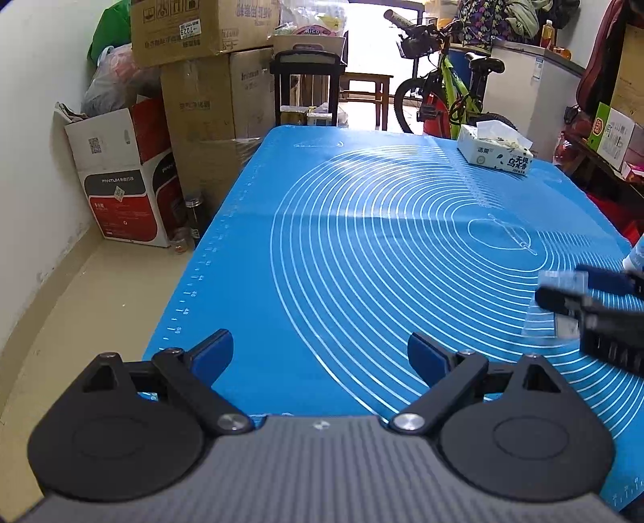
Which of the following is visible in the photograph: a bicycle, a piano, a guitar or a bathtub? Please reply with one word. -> Bicycle
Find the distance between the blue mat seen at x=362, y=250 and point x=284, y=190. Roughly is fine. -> Approximately 14 cm.
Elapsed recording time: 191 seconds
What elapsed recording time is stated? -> The stated elapsed recording time is 191 seconds.
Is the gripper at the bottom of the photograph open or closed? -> The gripper is open.
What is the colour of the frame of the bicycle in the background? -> Bright green
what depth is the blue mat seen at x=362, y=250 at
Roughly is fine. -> Approximately 29 cm.
